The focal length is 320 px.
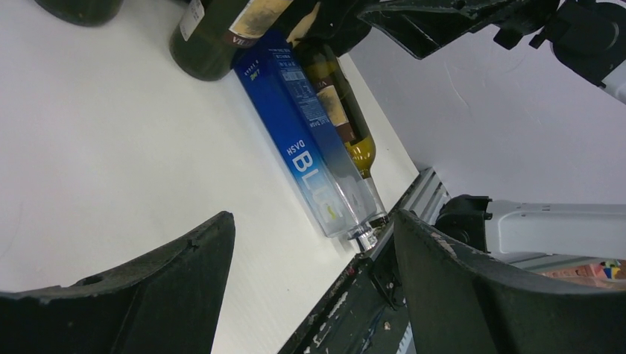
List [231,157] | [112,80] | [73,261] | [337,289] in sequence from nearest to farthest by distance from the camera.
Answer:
1. [73,261]
2. [112,80]
3. [231,157]
4. [337,289]

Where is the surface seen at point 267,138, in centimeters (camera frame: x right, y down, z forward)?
(-5.9, -5.0, 42.2)

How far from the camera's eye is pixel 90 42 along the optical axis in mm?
306

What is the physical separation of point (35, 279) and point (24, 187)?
2.59 inches

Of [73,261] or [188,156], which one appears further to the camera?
[188,156]

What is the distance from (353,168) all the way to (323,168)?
5.0 cm

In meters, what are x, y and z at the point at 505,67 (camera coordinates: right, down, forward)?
(0.376, -0.214, 0.619)

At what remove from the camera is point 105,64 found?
0.308 m

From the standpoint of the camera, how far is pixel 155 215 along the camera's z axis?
0.284 meters

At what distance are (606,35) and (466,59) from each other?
1.273 feet

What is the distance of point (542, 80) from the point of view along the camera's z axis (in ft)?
1.958

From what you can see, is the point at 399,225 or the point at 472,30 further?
the point at 472,30

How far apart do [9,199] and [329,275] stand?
309 millimetres

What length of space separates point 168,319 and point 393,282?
42.6cm

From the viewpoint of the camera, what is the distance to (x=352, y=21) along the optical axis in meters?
0.490

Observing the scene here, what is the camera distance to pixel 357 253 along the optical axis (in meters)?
0.456

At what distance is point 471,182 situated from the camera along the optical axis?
2.412 ft

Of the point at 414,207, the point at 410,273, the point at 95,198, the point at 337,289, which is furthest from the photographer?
the point at 414,207

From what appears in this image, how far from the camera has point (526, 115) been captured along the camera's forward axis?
63.2 cm

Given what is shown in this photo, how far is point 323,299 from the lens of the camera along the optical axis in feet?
1.246

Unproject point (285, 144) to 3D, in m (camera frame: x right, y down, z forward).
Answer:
(-0.035, -0.041, 0.414)

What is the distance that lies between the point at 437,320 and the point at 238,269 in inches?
10.05

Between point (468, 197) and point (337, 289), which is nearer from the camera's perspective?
point (337, 289)
